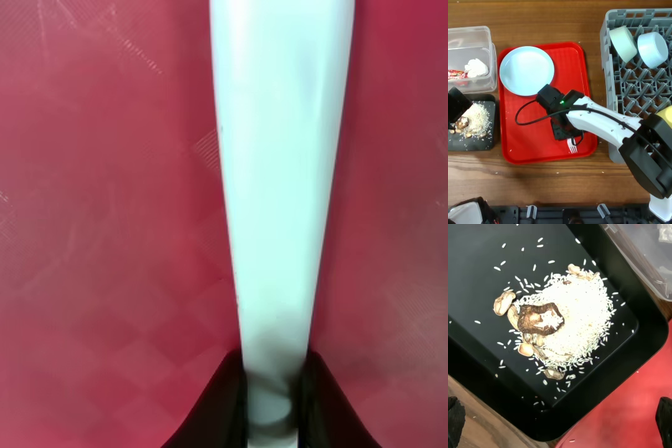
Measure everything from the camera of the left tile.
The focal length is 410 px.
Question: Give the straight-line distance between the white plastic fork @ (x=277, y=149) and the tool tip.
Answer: 5.3 cm

